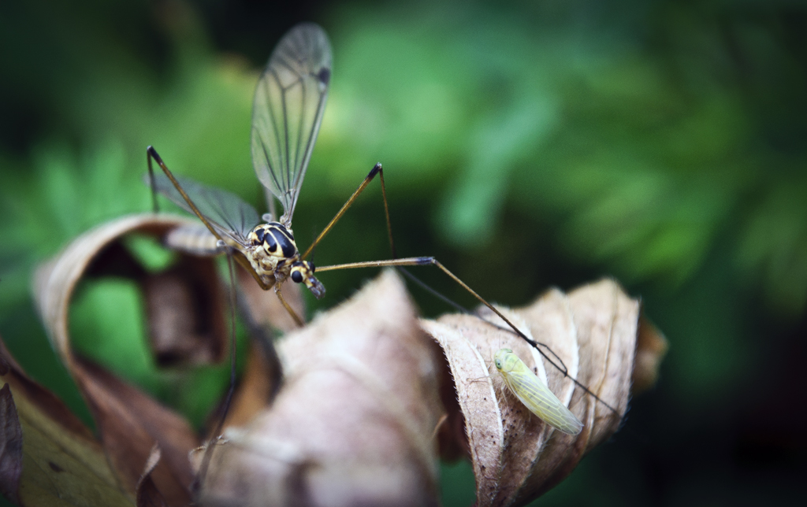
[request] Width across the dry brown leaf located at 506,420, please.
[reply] It measures about 1.7 cm.
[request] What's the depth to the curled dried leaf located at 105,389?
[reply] Around 5.6 cm.
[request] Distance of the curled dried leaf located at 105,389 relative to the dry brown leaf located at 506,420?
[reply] That's roughly 3.0 cm.
